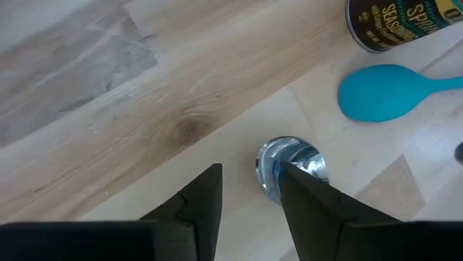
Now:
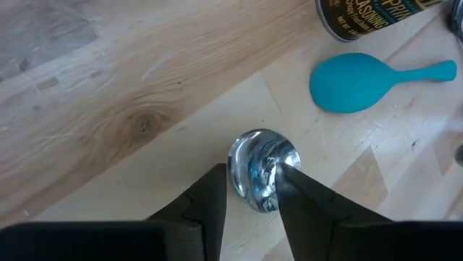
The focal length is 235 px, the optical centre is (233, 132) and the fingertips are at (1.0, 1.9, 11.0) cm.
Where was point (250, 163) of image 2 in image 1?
[274, 166]
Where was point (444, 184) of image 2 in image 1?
out of view
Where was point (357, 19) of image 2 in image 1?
[385, 33]
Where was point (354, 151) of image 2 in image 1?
[385, 158]
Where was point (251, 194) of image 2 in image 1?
[275, 192]
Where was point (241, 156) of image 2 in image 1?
[266, 159]
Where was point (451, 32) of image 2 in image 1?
out of view
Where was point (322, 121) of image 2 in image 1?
[350, 129]
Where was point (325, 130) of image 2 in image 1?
[353, 137]
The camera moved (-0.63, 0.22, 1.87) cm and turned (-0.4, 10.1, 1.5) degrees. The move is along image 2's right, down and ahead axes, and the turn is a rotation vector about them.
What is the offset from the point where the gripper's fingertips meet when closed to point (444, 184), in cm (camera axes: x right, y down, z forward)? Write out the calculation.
Match in image 1: out of view, so can't triangulate
Depth: about 22.0 cm
Right of the camera: about 20.1 cm
Down from the camera: about 4.9 cm
From the fingertips = (right, down, depth) - fingertips = (20.1, 4.9, 22.0) - (1.0, 1.9, 11.0) = (19.1, 3.0, 11.0) cm
Between the fingers? no
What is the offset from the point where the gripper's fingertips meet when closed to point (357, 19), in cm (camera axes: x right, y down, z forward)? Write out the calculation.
Match in image 1: (385, 33)
Lens distortion: small
With the camera's turn undone = (385, 33) rotated by (0.4, -10.1, -1.5) degrees = (330, 37)
Disparity in x = 330 - 357 = -27 px
Pixels from centre = 330 - 233 = 97 px
Depth = (focal length * move right - pixels from centre * move ahead) / disparity = (235 * (-0.63) - 97 * 1.87) / (-27) = (-148.05 - 181.39) / (-27) = -329.44 / (-27) = 12.2 cm
Right of the camera = (x - centre x) * depth / focal length = (357 - 233) * 12.2 / 235 = 6.4 cm
Down from the camera = (y - centre y) * depth / focal length = (19 - 132) * 12.2 / 235 = -5.9 cm
From the fingertips = (right, down, depth) - fingertips = (6.4, -5.9, 12.2) - (1.0, 1.9, 11.0) = (5.4, -7.8, 1.2) cm
Between the fingers? no
